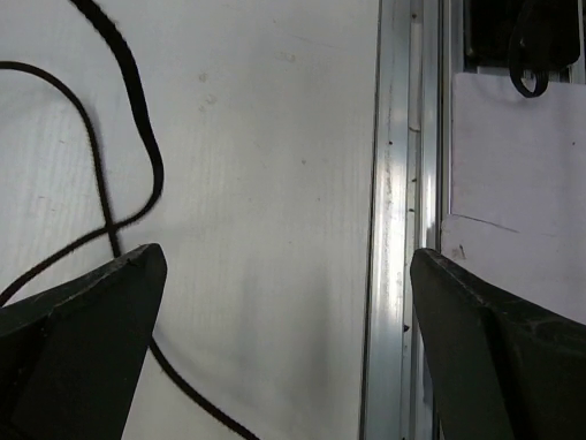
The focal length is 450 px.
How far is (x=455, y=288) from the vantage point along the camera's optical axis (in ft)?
0.350

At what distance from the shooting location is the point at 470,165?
263 mm

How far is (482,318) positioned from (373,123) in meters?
0.193

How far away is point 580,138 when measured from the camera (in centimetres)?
26.7

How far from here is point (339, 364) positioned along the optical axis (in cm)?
24.9

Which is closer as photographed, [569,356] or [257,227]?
[569,356]

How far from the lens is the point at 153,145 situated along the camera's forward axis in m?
0.261

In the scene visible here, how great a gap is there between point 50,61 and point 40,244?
10.8cm

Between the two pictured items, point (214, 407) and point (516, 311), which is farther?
point (214, 407)

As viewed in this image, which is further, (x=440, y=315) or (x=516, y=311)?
(x=440, y=315)

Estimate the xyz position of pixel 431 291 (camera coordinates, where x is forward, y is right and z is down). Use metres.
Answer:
(0.128, 0.039, 0.020)

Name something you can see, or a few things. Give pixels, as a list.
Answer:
- cable (141,119)

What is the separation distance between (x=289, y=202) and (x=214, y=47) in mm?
104

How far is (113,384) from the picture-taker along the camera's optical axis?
11.5 cm

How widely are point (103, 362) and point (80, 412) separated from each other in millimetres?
13

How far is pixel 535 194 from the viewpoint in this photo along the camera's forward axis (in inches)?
10.31

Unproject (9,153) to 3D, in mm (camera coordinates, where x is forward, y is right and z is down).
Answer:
(259, -162, -38)

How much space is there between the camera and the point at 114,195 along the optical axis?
0.257 metres
